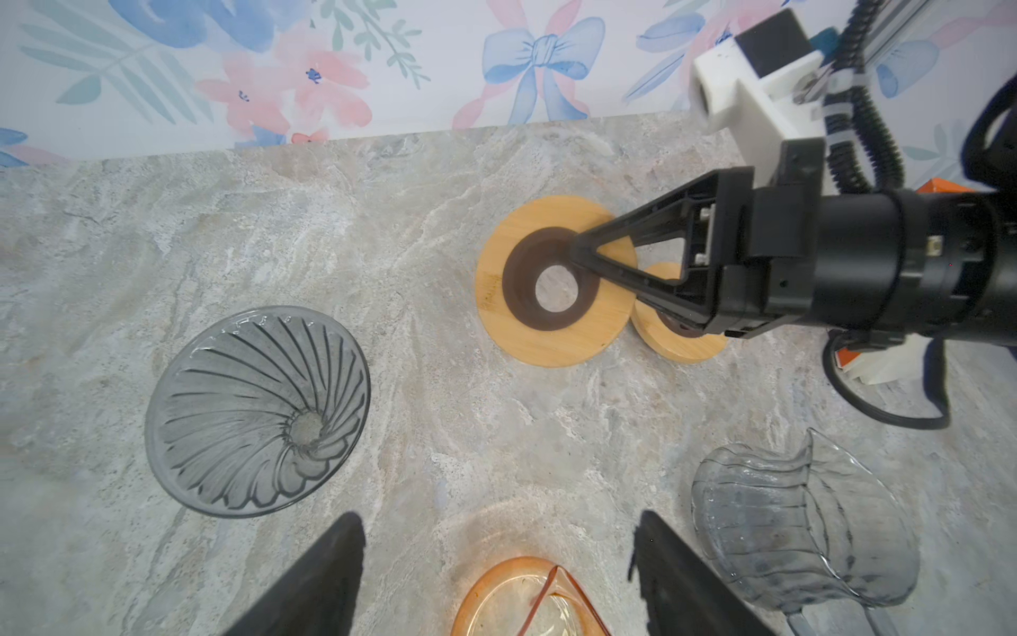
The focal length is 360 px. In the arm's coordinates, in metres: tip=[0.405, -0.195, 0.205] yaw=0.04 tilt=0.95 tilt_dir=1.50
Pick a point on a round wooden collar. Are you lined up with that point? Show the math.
Round wooden collar: pixel (552, 338)
Going straight down, the gripper lands at: (457, 525)
Offset right in the picture ≈ 0.046 m
Offset up in the picture ≈ 0.092 m
Picture right, in the arm's axes = (cos(yaw), sin(yaw)) = (cos(0.04), sin(0.04)) = (0.999, 0.040)
Picture up, in the arm's axes = (-sin(yaw), cos(yaw)) = (-0.040, 0.999)
Move = offset right × picture right + offset up × picture up = 0.046 × (0.999, 0.040) + 0.092 × (-0.040, 0.999) = (0.042, 0.094) m
New position = tip + move = (0.405, -0.195) + (0.042, 0.094) = (0.447, -0.101) m
Length of the move = √(0.042² + 0.094²) = 0.103 m
Lined up (within 0.02 m)? 0.103 ≥ 0.02, so no
